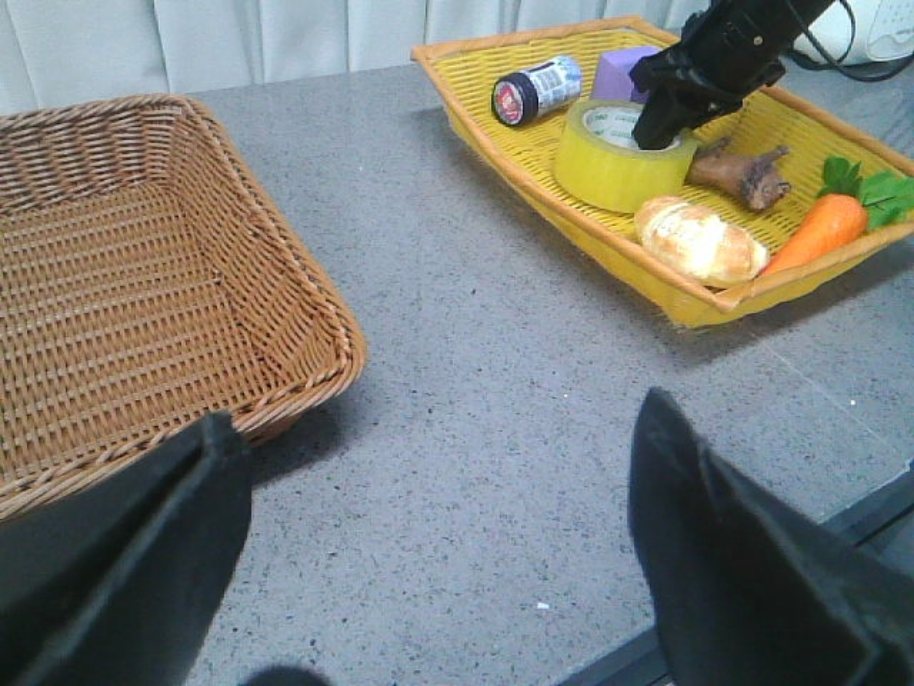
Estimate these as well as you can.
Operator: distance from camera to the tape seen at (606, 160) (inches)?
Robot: 21.7 in
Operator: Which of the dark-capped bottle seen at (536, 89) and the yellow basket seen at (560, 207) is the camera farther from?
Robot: the dark-capped bottle
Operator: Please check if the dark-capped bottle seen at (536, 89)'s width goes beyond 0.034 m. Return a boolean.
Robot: true
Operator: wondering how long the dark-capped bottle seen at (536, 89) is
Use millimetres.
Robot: 94 mm
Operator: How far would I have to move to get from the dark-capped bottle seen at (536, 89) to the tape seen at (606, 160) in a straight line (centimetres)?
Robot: 13.8 cm
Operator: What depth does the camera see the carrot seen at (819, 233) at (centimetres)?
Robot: 50.7 cm
